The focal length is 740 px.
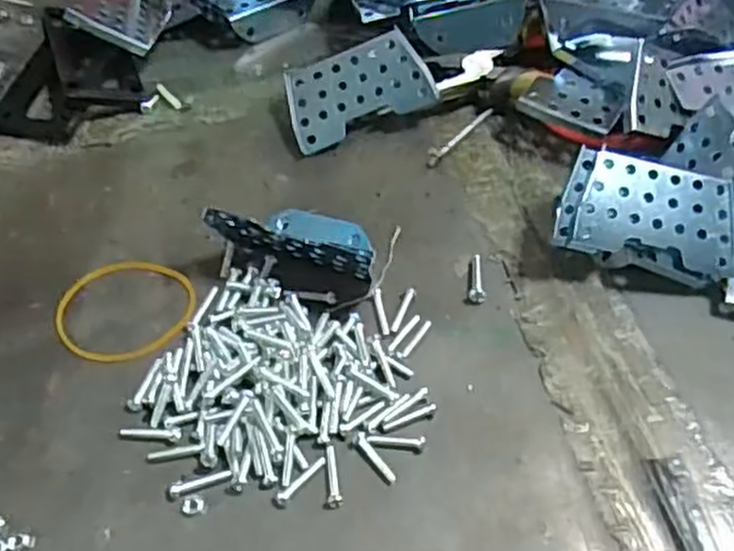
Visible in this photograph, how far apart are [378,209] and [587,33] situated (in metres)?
0.139

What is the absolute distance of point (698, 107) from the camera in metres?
0.347

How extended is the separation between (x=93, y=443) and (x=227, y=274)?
0.089 metres

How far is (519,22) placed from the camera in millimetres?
386

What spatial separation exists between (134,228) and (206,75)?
0.363 feet

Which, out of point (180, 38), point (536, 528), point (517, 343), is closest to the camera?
point (536, 528)

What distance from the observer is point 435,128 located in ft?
1.249

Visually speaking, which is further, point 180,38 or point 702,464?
point 180,38

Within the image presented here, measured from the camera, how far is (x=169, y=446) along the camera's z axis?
28.4cm

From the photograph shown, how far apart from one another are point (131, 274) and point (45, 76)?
0.140 metres

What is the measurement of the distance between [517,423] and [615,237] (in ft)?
0.297

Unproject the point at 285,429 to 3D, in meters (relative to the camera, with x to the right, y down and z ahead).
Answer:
(-0.031, 0.058, 0.280)

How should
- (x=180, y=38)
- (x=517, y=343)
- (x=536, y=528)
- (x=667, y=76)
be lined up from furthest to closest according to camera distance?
(x=180, y=38) → (x=667, y=76) → (x=517, y=343) → (x=536, y=528)

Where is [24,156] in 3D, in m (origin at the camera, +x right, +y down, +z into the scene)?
(-0.171, -0.060, 0.371)

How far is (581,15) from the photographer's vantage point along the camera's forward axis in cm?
38.3

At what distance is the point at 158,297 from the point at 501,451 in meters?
0.159

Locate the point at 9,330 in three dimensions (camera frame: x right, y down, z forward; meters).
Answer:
(-0.151, 0.023, 0.313)

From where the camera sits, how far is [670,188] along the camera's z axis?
0.320 m

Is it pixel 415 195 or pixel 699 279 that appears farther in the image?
pixel 415 195

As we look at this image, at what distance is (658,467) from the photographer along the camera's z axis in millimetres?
281

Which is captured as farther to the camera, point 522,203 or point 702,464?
point 522,203

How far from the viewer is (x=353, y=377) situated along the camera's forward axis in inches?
11.47

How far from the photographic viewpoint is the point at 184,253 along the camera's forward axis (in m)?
0.339
